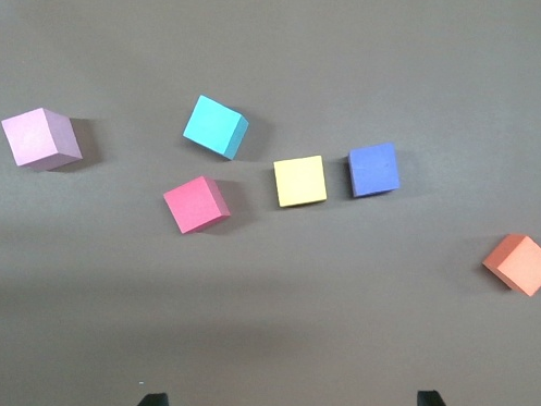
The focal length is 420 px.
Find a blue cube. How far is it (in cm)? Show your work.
Position in the image: (217, 127)
Endpoints: (207, 147), (226, 108)
Size in the image = sqrt((226 - 207)^2 + (147 - 108)^2) = 43 px
Real size ≈ 5.7 cm
Distance from the camera = focal length * real size / size in the image = 420 * 5.7 / 43 = 55.7 cm
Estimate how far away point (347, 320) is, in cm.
62.9
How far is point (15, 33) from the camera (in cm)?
60.4
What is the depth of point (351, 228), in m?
0.62
